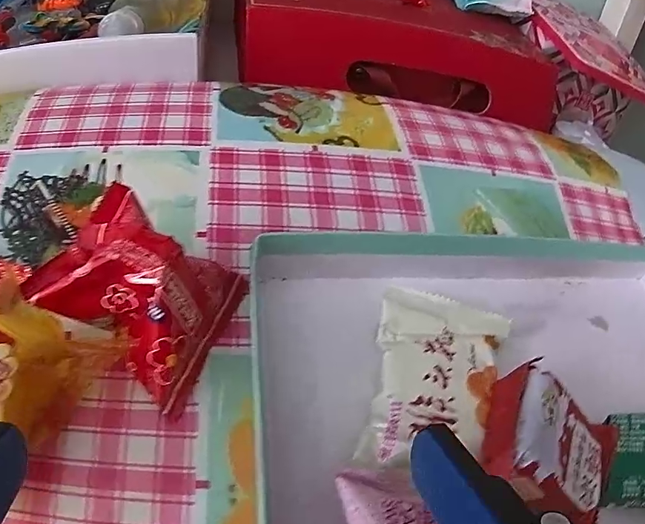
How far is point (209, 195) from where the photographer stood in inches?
9.42

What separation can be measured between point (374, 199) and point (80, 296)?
0.556ft

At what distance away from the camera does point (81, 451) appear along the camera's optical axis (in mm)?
151

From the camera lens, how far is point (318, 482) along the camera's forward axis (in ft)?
0.537

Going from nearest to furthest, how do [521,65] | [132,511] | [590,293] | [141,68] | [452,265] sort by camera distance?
[132,511] < [452,265] < [590,293] < [141,68] < [521,65]

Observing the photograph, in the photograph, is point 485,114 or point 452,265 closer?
point 452,265

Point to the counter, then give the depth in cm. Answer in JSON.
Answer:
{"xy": [130, 499], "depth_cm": 14.5}

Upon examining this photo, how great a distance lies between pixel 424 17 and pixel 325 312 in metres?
0.342

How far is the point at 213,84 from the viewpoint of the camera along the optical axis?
298 millimetres

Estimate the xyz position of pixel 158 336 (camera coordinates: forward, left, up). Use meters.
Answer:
(0.159, 0.060, -0.028)

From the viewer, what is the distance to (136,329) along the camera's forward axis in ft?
0.532

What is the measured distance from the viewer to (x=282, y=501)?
0.157 m

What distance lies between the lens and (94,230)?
16.8 centimetres

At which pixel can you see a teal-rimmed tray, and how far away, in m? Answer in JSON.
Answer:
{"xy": [463, 249], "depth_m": 0.229}

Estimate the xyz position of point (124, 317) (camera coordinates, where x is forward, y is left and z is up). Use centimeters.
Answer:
(16.2, 7.6, -2.1)

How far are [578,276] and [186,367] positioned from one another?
0.787 ft

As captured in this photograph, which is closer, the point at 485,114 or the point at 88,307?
the point at 88,307

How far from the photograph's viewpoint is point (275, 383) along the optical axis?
186 mm

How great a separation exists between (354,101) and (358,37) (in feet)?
0.345
